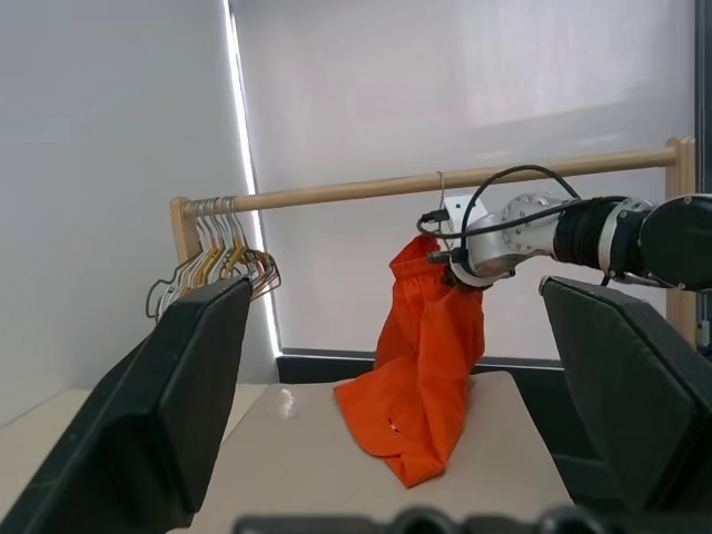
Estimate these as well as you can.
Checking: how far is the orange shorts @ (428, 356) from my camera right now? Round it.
53 centimetres
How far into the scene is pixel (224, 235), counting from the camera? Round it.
77 centimetres
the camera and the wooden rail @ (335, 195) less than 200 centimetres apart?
yes
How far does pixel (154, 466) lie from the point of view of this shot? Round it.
7 centimetres
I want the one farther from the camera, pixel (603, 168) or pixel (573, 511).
pixel (603, 168)
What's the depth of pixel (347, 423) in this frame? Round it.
56 centimetres
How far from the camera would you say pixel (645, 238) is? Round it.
31 centimetres
